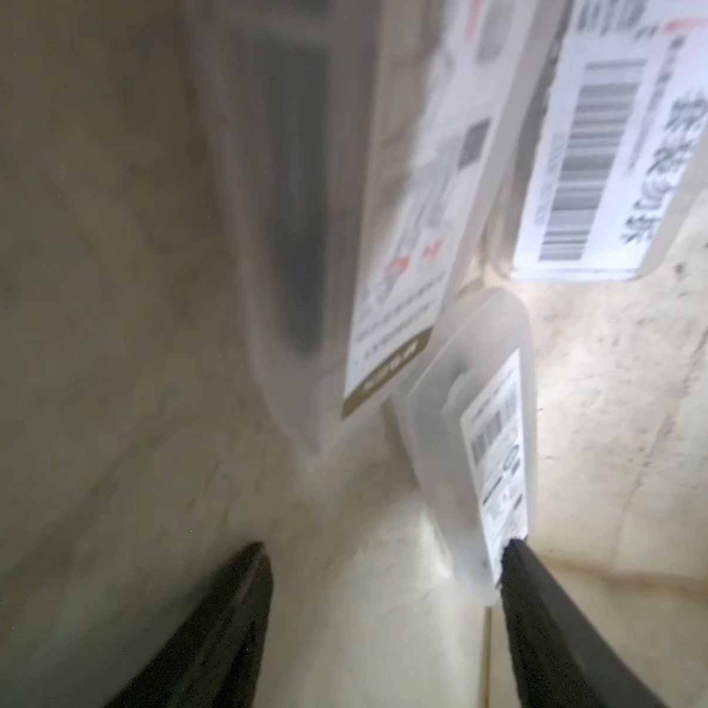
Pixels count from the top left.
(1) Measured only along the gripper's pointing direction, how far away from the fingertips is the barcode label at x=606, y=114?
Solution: 1.7 cm
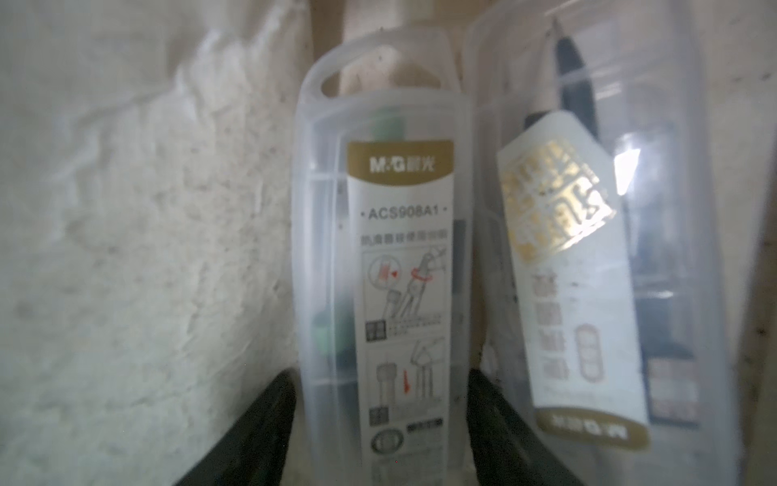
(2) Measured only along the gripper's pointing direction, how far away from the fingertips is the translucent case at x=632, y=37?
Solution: 1.8 cm
